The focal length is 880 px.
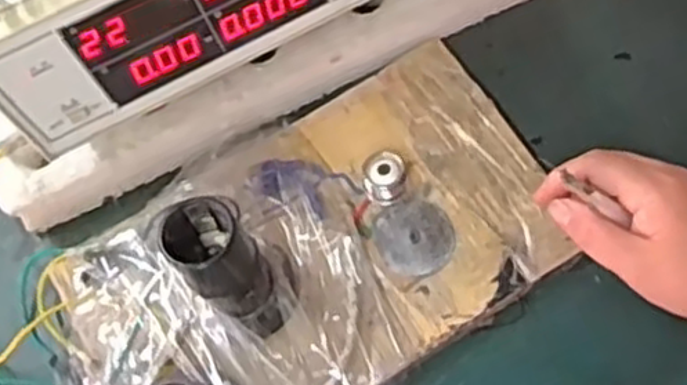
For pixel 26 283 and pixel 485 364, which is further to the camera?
pixel 26 283

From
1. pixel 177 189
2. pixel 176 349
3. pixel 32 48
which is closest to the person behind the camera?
pixel 32 48

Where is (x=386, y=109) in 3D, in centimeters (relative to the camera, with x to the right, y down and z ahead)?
(2.7, -5.0, 53.5)

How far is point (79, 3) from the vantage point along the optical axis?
41.6 cm

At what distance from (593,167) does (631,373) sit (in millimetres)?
117

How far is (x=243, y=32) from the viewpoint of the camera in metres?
0.470

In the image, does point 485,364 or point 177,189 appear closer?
point 485,364

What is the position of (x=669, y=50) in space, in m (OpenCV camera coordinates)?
(0.206, -0.091, 0.536)

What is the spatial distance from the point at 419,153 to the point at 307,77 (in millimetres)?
81

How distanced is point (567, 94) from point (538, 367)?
0.570 ft

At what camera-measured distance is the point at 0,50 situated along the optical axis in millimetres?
418

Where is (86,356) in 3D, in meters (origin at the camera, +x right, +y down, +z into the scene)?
(-0.137, 0.090, 0.502)

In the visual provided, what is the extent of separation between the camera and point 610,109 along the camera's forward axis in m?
0.526

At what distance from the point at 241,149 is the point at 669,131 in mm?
259

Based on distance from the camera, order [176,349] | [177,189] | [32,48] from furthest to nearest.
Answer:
1. [177,189]
2. [176,349]
3. [32,48]

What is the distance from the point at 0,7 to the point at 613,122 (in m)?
0.331

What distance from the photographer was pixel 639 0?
0.553 metres

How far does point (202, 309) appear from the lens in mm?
487

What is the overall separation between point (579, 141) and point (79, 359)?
31.0 cm

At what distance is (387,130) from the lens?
1.736 feet

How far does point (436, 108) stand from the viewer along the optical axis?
52.8cm

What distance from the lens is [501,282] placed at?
0.482 metres
